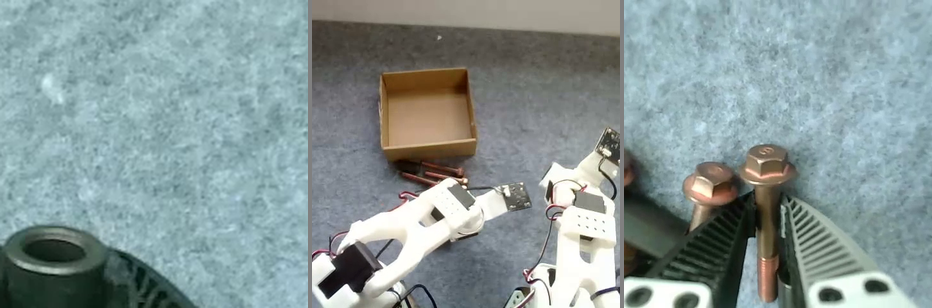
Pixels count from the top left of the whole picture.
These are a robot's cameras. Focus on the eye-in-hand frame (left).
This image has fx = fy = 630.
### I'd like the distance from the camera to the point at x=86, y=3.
Close to 17.5 cm.

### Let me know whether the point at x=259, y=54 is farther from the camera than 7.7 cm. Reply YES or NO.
YES

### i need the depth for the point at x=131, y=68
Roughly 17.3 cm.

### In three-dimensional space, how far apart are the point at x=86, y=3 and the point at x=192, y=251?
I'd say 7.4 cm.

